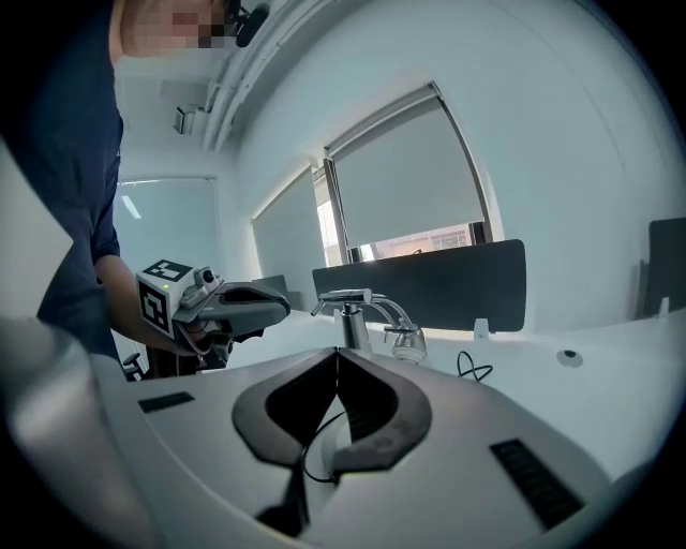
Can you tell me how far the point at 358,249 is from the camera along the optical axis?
106.6cm

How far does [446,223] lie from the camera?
0.61 m

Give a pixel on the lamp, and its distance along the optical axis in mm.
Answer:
(353, 314), 147 mm

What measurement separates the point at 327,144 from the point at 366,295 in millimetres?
1131

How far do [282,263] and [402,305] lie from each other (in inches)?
47.99

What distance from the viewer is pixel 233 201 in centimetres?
171.7

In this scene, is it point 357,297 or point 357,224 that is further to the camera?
point 357,224

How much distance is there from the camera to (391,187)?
73.8 centimetres

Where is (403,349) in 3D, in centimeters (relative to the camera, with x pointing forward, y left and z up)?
(24.7, -10.2, -12.9)

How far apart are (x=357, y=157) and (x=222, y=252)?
5.793 ft

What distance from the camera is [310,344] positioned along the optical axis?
57.5 centimetres

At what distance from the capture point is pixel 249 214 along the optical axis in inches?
68.30

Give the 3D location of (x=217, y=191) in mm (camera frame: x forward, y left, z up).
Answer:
(1580, 1556, 1003)

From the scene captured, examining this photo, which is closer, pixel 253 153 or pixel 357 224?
pixel 357 224

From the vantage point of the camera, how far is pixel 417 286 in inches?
18.82

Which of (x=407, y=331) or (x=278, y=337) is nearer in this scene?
(x=407, y=331)

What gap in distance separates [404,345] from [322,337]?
441mm

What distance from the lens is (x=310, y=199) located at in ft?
3.52
